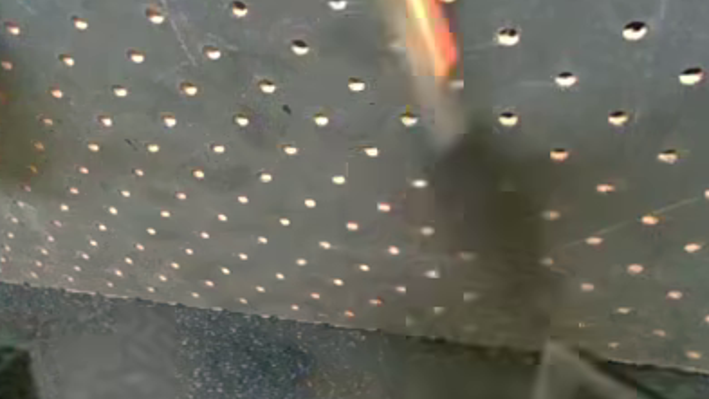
**hey which is further back, the surface at 350,98 or the surface at 388,206**
The surface at 388,206

**More than 400 mm between the camera and the surface at 125,76?**
Nope

**For this image, is the surface at 26,237 less than 200 mm away from the camera?**
Nope

**How far into the scene is the surface at 646,0, counting from the camera, in millimeters?**
129 mm

**Please tell me the depth of the surface at 128,302 as seen from the camera. Answer in millimeters.**
318 mm

**What's the 3D distance the surface at 26,237 to the surface at 350,98, in millimeters?**
213 mm

